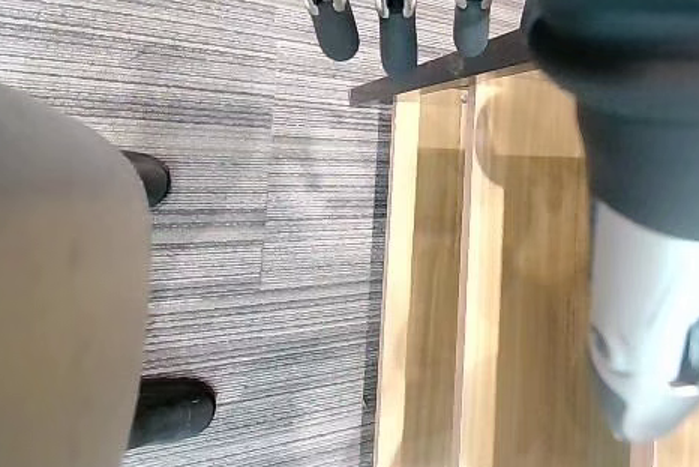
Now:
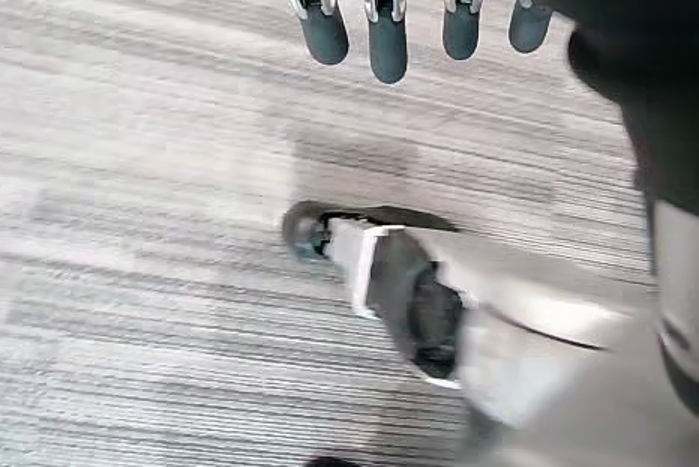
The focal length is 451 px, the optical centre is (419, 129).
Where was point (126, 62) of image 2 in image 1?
out of view
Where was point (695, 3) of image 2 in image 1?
on the gripper
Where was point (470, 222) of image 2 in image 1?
[196, 154]
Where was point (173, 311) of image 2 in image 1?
out of view
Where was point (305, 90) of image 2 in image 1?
out of view
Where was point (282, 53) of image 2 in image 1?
out of view
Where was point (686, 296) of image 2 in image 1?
on the gripper
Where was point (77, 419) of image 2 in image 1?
out of view
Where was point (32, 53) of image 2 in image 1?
out of view
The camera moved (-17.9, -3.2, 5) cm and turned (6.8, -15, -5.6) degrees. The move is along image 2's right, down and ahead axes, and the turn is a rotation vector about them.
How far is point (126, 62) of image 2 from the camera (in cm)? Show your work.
In image 1: out of view, so can't triangulate
Depth ~ 48.0 cm
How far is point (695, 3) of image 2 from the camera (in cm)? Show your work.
In image 1: it moves with the camera, so can't triangulate
Depth ~ 4.5 cm
